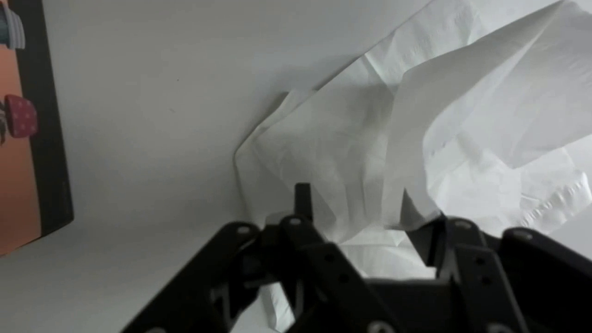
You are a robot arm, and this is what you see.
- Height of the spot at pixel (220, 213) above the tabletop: 0 cm.
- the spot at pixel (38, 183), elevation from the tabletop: 4 cm.
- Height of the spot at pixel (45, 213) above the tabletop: 3 cm.
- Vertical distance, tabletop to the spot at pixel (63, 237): 0 cm.
